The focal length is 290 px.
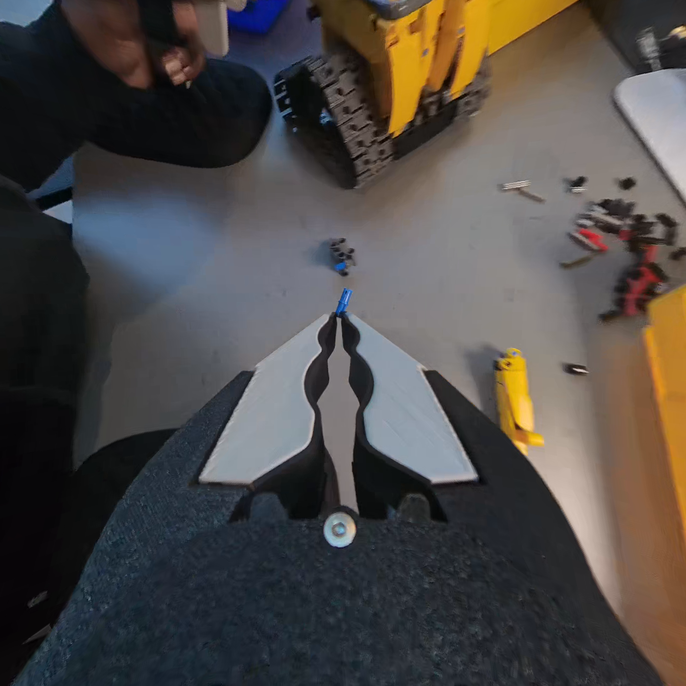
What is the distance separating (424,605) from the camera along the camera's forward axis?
0.141ft

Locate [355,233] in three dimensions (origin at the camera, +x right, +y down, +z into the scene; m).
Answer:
(0.011, -0.099, 0.258)

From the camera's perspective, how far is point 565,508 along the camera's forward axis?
190mm

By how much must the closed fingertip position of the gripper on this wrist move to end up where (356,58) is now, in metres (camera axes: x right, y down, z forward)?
(0.010, -0.193, 0.057)

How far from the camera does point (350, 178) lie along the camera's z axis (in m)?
0.27

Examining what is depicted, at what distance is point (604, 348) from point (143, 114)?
45.8 cm

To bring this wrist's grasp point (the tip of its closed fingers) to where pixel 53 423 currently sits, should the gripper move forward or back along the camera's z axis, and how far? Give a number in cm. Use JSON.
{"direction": "forward", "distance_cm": 6.0}

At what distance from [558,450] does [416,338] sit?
124 millimetres

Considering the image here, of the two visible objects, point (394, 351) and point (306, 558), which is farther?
point (394, 351)

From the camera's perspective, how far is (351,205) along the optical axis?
26.7 cm

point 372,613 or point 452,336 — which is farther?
point 452,336

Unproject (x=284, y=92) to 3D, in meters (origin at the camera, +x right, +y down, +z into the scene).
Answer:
(-0.057, -0.243, 0.279)

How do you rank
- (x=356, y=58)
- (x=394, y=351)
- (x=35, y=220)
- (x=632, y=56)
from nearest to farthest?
1. (x=394, y=351)
2. (x=356, y=58)
3. (x=35, y=220)
4. (x=632, y=56)

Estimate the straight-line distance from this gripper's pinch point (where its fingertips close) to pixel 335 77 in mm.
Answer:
189

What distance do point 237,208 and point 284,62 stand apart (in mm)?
198

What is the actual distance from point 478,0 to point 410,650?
0.32 metres

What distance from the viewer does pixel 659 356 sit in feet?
0.62

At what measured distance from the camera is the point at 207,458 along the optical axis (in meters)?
0.07

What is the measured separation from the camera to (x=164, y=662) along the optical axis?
38 mm

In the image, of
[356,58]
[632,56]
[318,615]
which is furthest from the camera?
[632,56]

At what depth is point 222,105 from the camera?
0.28 meters

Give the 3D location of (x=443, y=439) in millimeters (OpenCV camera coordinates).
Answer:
(25, 24, 73)

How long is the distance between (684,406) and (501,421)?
0.10 m

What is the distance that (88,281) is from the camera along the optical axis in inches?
10.11

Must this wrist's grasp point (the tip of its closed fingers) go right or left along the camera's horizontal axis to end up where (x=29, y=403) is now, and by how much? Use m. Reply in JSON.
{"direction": "left", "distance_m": 0.217}

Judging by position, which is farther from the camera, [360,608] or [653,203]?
[653,203]

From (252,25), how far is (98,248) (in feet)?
1.01
